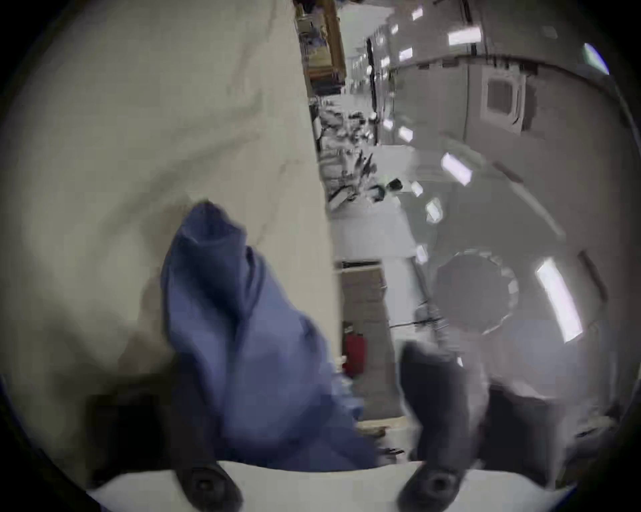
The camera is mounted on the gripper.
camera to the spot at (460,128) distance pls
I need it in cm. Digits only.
406.4
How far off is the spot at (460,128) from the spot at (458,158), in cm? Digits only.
108.9
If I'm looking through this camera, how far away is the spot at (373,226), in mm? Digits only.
3434
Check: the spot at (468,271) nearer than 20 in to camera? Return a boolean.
False
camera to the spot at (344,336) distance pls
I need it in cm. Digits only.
108.1
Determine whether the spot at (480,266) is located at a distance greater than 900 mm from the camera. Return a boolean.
True
